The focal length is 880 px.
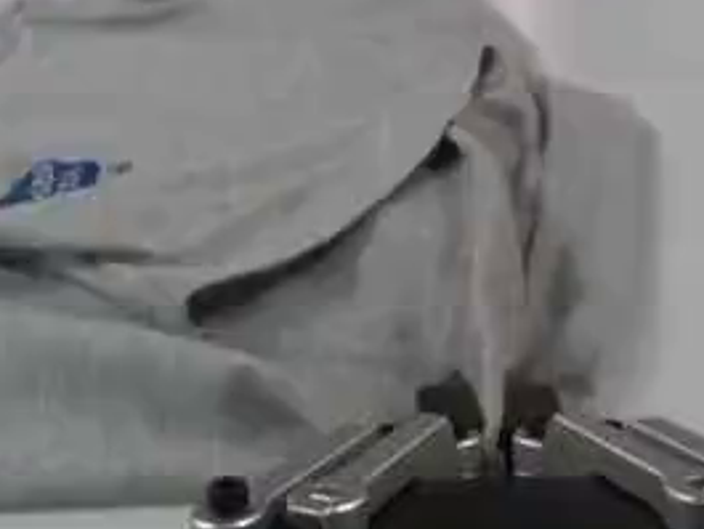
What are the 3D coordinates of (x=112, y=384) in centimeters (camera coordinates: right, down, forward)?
(-5.9, 3.0, 23.2)

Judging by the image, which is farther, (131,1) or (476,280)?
(131,1)

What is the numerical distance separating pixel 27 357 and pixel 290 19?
272 millimetres

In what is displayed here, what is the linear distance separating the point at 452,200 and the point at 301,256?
0.175 ft

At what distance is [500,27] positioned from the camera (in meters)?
0.404

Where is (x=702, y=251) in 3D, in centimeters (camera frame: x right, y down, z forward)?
(11.7, -0.4, 28.2)

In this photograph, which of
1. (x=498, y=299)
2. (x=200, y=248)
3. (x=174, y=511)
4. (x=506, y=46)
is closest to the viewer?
(x=174, y=511)

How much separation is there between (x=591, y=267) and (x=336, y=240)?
83 mm

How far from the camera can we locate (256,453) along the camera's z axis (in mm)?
218

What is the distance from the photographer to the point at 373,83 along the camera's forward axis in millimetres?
384

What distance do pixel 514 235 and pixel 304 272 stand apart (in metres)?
0.066

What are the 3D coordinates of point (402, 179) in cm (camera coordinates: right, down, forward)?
(1.8, -2.9, 29.9)

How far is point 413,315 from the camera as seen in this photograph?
0.256m

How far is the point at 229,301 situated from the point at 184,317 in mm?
15

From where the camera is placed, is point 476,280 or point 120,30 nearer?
point 476,280

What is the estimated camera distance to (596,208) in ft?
1.001

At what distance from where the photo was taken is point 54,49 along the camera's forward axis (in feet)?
1.457

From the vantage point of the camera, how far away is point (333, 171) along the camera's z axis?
0.310m

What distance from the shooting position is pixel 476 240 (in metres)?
0.263

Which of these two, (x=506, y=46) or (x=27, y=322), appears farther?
(x=506, y=46)

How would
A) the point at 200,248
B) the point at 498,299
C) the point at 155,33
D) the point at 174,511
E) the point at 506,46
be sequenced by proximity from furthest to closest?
1. the point at 155,33
2. the point at 506,46
3. the point at 200,248
4. the point at 498,299
5. the point at 174,511

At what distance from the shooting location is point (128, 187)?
32.5 cm

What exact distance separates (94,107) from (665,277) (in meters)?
0.248
